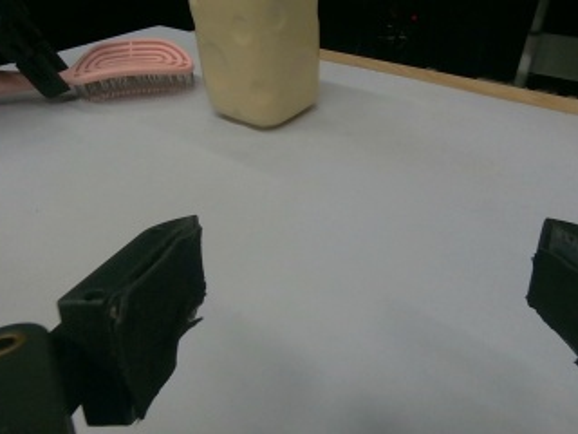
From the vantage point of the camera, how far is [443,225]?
0.758ft

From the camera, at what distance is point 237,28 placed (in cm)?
28.9

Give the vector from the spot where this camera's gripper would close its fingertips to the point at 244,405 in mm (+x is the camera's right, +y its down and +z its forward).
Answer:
(-37, 68, 46)

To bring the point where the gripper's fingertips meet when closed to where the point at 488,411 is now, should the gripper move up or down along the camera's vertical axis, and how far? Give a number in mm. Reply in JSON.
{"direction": "down", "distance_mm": 69}

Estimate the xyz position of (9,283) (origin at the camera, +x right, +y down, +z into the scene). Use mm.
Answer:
(-147, 35, 221)

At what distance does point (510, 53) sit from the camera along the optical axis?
4.765ft

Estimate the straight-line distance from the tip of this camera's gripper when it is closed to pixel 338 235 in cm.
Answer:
12.0

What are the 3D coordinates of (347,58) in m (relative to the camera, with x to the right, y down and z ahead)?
(0.082, -0.220, 0.539)

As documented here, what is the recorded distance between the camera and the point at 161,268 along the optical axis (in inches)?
2.91

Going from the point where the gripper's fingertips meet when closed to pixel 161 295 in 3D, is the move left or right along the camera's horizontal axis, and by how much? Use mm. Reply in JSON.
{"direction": "left", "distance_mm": 43}

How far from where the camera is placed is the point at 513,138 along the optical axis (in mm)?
309

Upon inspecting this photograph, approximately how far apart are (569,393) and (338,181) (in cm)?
17.8

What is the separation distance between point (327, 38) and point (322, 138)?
142.2 centimetres

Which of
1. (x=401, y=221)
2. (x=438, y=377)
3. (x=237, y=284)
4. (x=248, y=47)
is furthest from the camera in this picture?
(x=248, y=47)

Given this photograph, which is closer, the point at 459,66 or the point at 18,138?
the point at 18,138

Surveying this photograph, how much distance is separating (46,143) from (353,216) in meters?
0.270

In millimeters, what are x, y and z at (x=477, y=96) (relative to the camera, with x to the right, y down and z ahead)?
(191, -121, 379)

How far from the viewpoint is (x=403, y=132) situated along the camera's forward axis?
32.6 centimetres

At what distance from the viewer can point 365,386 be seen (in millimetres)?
159

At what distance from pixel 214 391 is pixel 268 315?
0.042 metres

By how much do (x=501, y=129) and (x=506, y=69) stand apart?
4.754ft

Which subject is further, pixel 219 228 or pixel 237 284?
pixel 219 228

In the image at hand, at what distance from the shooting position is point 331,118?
356 millimetres

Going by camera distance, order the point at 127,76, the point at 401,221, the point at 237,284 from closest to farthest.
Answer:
1. the point at 237,284
2. the point at 401,221
3. the point at 127,76

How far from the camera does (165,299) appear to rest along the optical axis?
7.5cm

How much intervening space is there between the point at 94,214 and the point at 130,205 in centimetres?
2.2

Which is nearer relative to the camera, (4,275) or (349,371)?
(349,371)
